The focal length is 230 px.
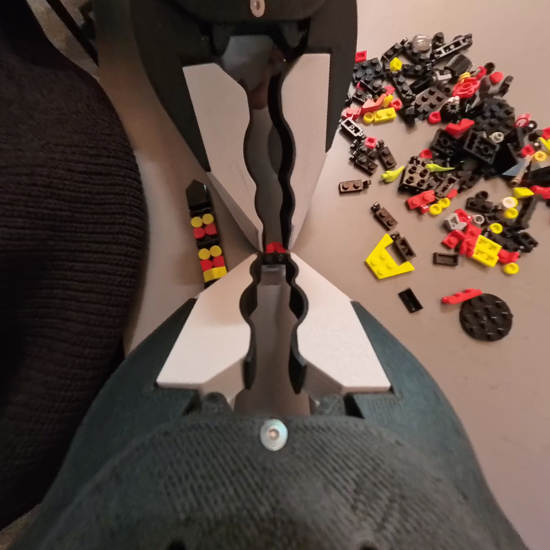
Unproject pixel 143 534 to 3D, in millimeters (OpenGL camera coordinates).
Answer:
(-21, -42, -38)

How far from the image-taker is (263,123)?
0.184 metres

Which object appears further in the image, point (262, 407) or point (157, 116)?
point (157, 116)

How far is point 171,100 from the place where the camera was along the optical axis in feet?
0.321

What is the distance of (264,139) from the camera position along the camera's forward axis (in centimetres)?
18.3

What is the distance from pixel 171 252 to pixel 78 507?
15.0 cm

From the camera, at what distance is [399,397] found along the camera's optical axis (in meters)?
0.061

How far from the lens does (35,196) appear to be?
12.5cm

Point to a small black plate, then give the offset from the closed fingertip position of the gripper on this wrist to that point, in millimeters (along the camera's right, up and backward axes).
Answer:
(273, 257), offset (-1, -3, 0)

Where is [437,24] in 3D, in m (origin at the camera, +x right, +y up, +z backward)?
(0.134, 0.208, -0.191)

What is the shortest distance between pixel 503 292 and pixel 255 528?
8.08 inches

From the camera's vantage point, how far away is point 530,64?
0.601ft

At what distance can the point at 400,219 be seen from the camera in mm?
170

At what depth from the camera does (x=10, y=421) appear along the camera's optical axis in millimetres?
122

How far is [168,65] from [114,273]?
4.57 inches

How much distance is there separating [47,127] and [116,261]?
3.52 inches

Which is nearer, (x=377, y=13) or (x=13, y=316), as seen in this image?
(x=13, y=316)

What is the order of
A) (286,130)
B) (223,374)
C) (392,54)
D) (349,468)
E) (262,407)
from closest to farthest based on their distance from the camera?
(349,468), (223,374), (286,130), (262,407), (392,54)
